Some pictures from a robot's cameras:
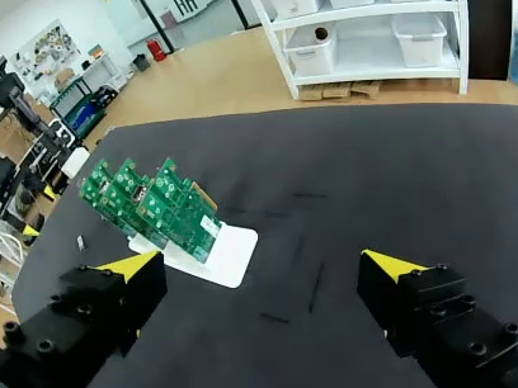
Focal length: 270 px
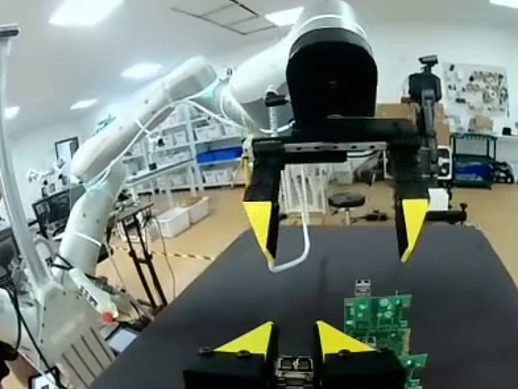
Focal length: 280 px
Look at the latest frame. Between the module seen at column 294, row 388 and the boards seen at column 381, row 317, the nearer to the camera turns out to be the module.
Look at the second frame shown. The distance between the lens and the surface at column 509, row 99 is 2.95 m.
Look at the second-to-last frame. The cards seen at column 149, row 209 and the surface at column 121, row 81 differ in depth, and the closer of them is the cards seen at column 149, row 209.
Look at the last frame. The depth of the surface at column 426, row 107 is 2.10 m.
